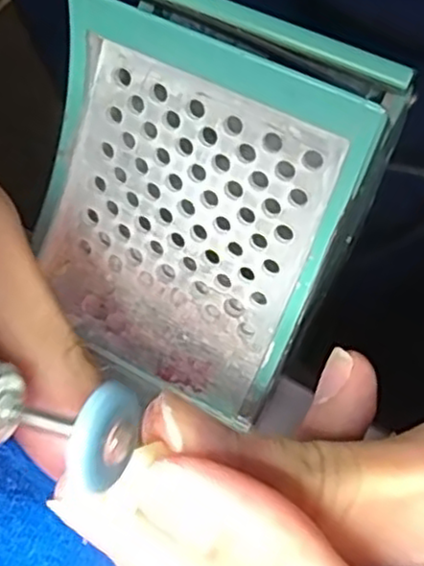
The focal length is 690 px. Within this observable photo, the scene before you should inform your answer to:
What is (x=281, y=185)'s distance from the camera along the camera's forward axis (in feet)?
0.509

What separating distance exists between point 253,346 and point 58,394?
73mm

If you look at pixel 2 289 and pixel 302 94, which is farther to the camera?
pixel 302 94

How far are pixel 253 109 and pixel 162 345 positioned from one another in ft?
0.218

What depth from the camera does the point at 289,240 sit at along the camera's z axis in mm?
161

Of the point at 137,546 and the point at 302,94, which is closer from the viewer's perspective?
the point at 137,546

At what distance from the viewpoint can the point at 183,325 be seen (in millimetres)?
182

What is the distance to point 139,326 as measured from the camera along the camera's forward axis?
18.2 centimetres

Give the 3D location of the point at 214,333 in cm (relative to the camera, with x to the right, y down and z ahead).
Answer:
(0.1, 1.2, 18.1)

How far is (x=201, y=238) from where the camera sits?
17.1 centimetres

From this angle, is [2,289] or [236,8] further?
[236,8]

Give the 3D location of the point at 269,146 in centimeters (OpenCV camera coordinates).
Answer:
(1.3, -3.1, 15.3)

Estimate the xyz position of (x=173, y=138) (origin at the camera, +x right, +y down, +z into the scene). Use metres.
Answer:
(-0.009, -0.035, 0.161)

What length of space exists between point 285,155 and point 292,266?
2.7 centimetres

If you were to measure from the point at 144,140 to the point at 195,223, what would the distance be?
0.078ft

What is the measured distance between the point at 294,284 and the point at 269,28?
61 millimetres

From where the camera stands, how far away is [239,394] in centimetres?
17.6

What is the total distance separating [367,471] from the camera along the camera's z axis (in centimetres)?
11.3

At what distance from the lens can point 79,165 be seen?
17.4 centimetres

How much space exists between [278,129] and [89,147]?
0.167 ft

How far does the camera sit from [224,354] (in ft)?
0.588
